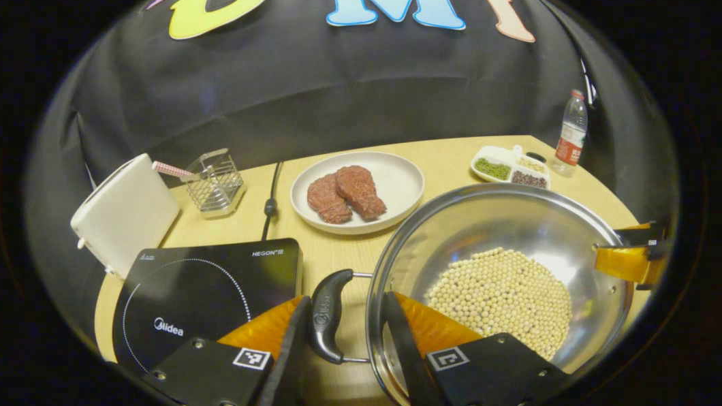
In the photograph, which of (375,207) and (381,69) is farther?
(381,69)

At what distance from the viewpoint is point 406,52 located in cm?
41.8

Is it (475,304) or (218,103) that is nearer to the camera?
(475,304)

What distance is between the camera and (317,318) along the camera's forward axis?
0.410ft

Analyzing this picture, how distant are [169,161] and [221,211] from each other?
36.2cm

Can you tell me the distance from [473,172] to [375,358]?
1.369ft

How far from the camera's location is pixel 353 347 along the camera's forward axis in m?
0.172

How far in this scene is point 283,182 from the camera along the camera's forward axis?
447 millimetres

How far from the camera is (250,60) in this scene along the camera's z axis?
359 millimetres

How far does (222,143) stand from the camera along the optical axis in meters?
0.484

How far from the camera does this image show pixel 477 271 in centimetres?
20.9

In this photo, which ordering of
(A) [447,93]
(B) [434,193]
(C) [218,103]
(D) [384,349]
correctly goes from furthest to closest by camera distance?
1. (A) [447,93]
2. (C) [218,103]
3. (B) [434,193]
4. (D) [384,349]

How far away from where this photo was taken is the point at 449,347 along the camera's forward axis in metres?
0.078

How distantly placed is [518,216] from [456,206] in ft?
0.311

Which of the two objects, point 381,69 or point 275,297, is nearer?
point 275,297

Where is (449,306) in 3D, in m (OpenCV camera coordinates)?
(0.091, 0.118, 0.184)

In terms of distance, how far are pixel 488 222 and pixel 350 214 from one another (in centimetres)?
19.5

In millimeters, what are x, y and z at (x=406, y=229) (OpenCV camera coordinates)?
(40, 27, 187)

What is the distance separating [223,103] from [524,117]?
0.966 metres

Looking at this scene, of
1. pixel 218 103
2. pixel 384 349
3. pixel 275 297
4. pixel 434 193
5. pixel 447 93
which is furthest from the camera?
pixel 447 93

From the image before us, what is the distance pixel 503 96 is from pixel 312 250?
753 mm

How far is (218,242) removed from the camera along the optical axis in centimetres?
31.0

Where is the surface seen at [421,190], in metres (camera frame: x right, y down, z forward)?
(0.092, -0.021, 0.318)
